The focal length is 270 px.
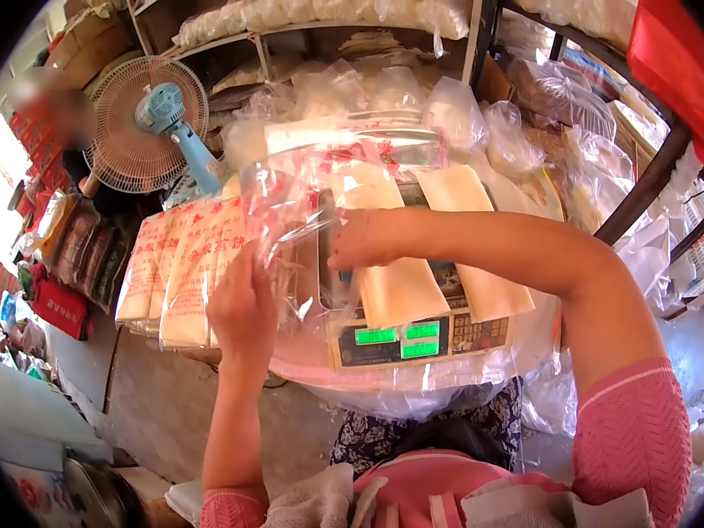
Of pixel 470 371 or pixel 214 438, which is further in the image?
pixel 470 371

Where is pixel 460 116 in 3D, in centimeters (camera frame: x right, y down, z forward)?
(27.6, -38.4, 58.7)

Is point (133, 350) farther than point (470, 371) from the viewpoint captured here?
Yes

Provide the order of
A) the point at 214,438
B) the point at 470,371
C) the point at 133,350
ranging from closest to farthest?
the point at 214,438 < the point at 470,371 < the point at 133,350

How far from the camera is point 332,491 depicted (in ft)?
0.66

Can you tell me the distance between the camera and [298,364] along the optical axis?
0.46 metres

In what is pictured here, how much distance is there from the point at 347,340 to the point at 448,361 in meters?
0.19

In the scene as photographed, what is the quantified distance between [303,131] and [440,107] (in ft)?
1.23

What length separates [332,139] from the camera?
0.63 metres

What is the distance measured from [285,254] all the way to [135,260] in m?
0.39

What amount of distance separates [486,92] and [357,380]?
115.8 centimetres

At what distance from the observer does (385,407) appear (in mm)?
436

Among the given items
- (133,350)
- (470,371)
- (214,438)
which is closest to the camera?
(214,438)

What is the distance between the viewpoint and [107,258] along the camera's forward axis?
42.24 inches

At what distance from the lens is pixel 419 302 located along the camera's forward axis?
34.1cm

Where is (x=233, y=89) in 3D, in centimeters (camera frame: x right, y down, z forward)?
(-52.4, -75.9, 92.4)

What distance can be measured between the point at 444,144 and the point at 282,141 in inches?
16.09

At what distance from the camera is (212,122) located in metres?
0.79

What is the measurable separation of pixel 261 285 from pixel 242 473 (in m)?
0.23

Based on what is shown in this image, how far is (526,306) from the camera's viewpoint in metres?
0.33

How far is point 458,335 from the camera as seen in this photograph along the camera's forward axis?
0.41 metres

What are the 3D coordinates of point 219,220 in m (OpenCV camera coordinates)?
(-0.259, -0.086, 0.481)
